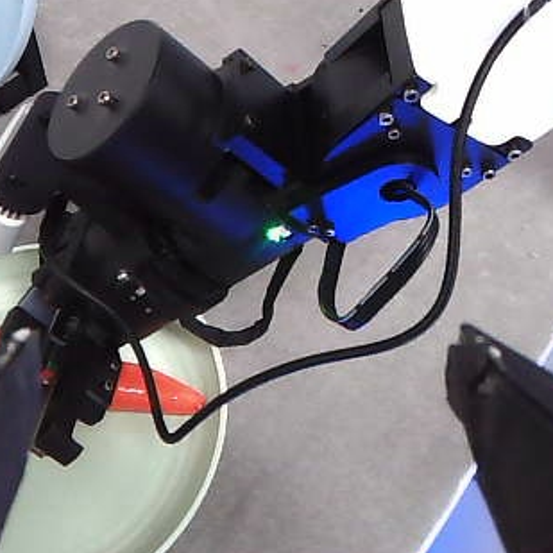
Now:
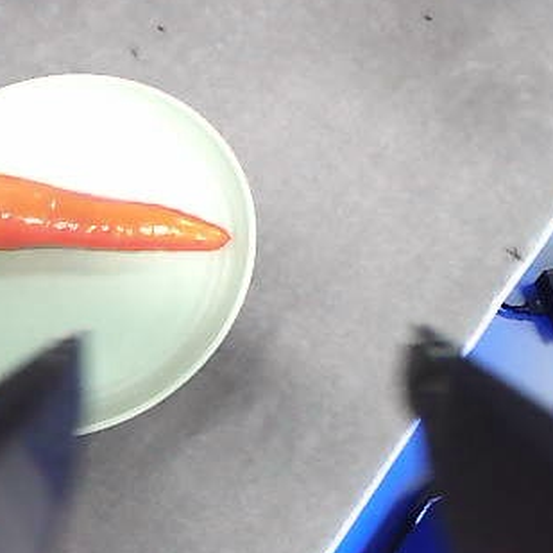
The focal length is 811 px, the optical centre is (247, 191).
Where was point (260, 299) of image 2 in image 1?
[229, 474]
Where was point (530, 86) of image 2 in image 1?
[491, 264]
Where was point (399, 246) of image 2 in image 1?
[368, 421]
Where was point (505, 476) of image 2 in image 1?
on the gripper
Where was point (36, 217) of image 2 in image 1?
hidden
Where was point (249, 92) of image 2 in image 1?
hidden
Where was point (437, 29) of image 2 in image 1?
hidden
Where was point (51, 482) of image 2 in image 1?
on the gripper
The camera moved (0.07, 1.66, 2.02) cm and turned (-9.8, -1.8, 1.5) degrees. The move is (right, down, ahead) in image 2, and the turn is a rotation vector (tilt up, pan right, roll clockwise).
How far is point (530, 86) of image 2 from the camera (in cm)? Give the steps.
Match in image 1: (491, 264)
Lens distortion: small
Corrected for the turn = (491, 264) rotated by (9.8, 1.8, -1.5) degrees = (519, 118)
Shift in y = 118 - 86 = 32 px
Pixels from centre = 118 - 191 = -73 px
Depth = (focal length × move down - pixels from centre × move ahead) / shift = (811 × 1.66 - (-73) × 2.02) / 32 = (1346.26 - (-147.46)) / 32 = 1493.72 / 32 = 46.7 cm
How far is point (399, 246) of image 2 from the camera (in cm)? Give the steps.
Match in image 1: (368, 421)
Lens distortion: small
Corrected for the turn = (368, 421) rotated by (9.8, 1.8, -1.5) degrees = (394, 274)
Shift in y = 274 - 246 = 28 px
Pixels from centre = 274 - 191 = 83 px
Depth = (focal length × move down - pixels from centre × move ahead) / shift = (811 × 1.66 - 83 × 2.02) / 28 = (1346.26 - 167.66) / 28 = 1178.6 / 28 = 42.1 cm
